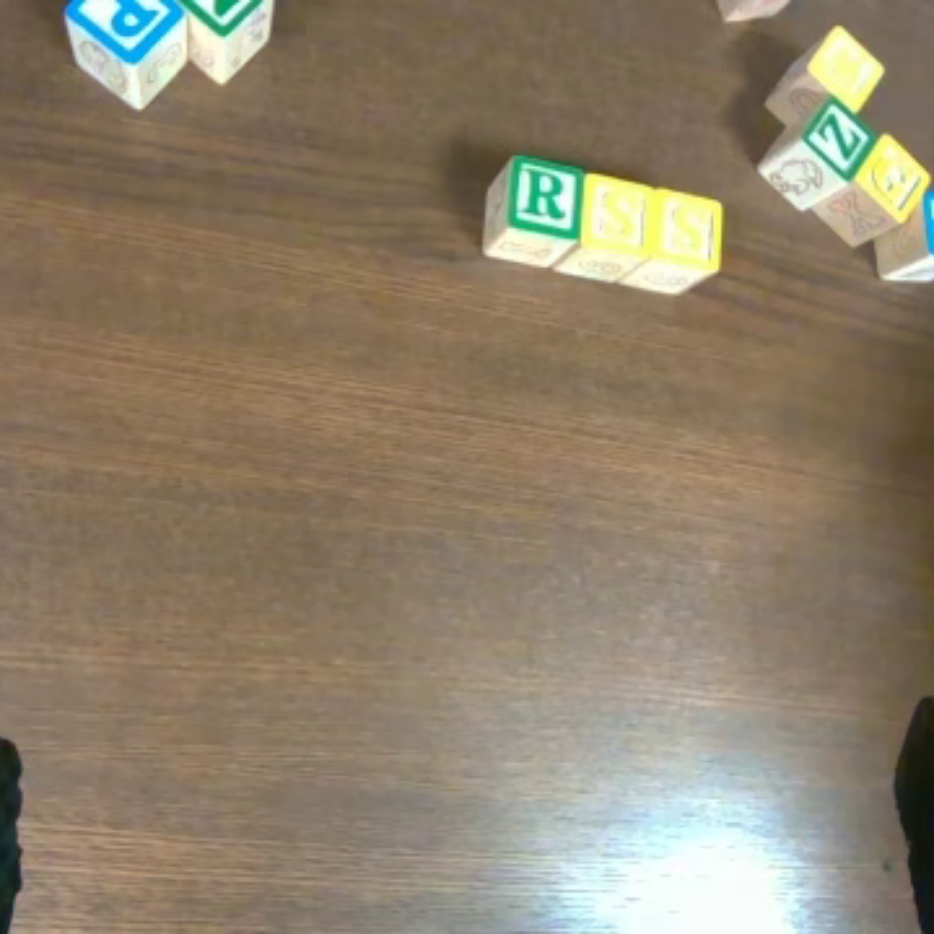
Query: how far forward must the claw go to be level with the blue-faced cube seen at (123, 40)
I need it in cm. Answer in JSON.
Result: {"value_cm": 25.3}
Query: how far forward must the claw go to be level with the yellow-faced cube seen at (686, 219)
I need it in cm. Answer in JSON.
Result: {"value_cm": 27.7}
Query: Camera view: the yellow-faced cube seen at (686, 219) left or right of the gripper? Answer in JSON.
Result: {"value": "right"}
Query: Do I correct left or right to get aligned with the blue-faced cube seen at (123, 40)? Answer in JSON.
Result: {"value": "left"}
